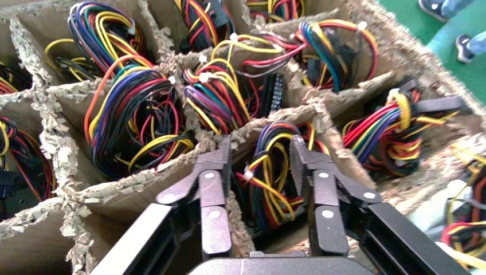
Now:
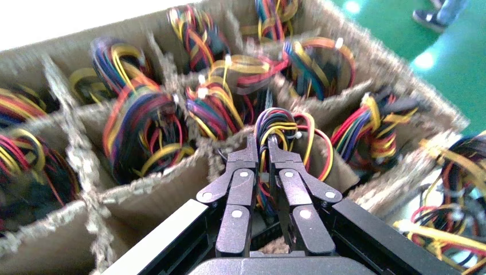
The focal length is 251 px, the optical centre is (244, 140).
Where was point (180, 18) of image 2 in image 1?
out of view
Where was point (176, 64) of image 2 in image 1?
[173, 38]
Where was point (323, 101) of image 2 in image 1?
[340, 91]
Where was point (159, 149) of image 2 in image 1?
[151, 139]
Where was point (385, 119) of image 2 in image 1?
[417, 120]
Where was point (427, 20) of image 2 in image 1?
[433, 8]
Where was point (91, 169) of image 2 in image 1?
[68, 159]
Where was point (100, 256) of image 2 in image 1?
[76, 266]
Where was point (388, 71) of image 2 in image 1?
[413, 61]
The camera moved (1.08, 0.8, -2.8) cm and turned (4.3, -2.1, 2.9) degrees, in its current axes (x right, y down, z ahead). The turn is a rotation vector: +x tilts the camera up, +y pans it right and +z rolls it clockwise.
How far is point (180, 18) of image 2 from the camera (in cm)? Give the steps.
In image 1: out of view, so can't triangulate
Depth ≈ 24.2 cm
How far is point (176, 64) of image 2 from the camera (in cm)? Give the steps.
In image 1: (173, 38)
Lens distortion: small
Without the rotation = (173, 38) rotated by (-4.3, 2.1, -2.9) degrees = (180, 64)
Parallax in x = 180 - 176 = 4 px, too small to triangulate
Depth ≈ 26.7 cm
